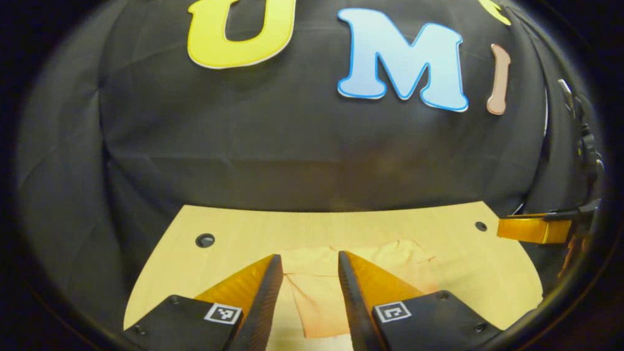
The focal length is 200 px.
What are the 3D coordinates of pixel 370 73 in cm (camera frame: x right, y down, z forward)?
(15.1, -29.6, 43.1)

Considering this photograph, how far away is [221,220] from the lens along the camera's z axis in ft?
1.776

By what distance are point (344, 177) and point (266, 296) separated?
491mm

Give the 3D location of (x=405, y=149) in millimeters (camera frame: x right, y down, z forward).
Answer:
(271, -83, 524)

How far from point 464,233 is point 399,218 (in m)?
0.240

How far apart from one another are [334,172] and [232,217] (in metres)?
0.344

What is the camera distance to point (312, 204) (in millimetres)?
599

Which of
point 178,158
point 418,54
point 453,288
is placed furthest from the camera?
point 178,158

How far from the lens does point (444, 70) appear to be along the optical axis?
407mm

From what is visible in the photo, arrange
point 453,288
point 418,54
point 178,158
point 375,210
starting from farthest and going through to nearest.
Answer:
point 375,210 → point 178,158 → point 418,54 → point 453,288

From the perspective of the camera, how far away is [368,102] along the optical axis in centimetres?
46.5

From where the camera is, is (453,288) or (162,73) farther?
(162,73)

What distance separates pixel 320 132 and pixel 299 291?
43.2 centimetres

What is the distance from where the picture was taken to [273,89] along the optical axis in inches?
17.63

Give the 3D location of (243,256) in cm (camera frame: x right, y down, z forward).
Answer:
(-16.8, 22.7, 43.0)

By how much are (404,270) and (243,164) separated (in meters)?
0.521

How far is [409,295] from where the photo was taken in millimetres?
78

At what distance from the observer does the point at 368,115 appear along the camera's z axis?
1.576ft

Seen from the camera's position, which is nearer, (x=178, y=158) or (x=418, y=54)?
(x=418, y=54)

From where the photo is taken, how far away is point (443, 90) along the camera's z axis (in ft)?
1.428

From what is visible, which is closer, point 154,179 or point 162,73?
point 162,73

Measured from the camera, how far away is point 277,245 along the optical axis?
47.6cm

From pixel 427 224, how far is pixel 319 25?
728 mm
